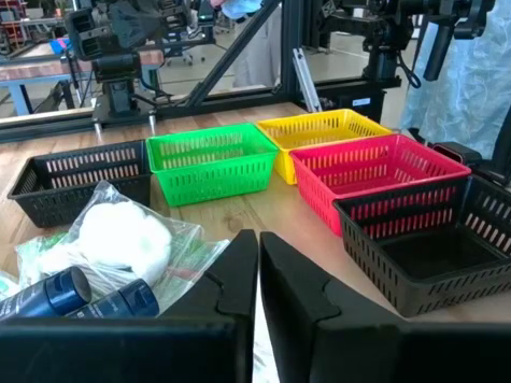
lateral offset of the green basket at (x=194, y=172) from the gripper fingers? Something like 0.048 m to the left.
How far away from the viewer does the green basket sit? Looks like 0.403 m.
